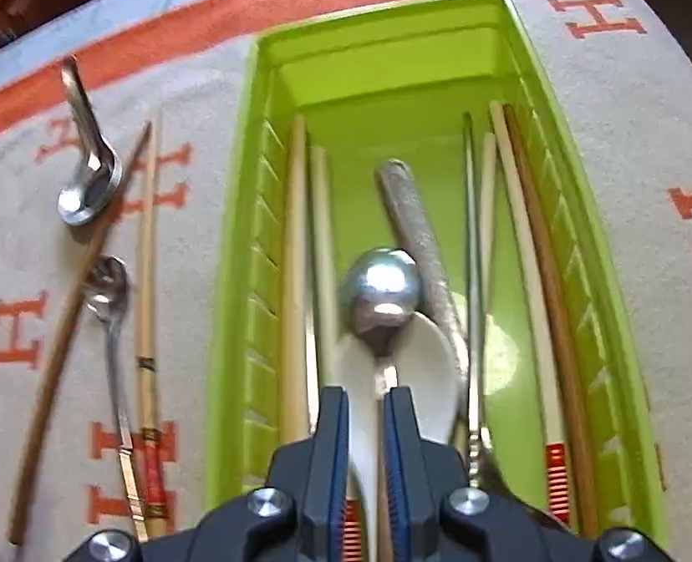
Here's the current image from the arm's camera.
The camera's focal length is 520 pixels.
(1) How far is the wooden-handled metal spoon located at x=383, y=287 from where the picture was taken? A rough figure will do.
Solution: 17 centimeters, roughly.
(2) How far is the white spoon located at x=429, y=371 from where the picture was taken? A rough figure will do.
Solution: 16 centimeters, roughly.
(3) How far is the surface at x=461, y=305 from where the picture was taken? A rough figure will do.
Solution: 18 centimeters, roughly.
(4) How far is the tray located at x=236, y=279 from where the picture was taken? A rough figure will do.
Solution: 16 centimeters, roughly.
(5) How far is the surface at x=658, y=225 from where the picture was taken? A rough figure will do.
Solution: 18 centimeters, roughly.
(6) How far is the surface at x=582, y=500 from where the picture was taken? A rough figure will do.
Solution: 14 centimeters, roughly.
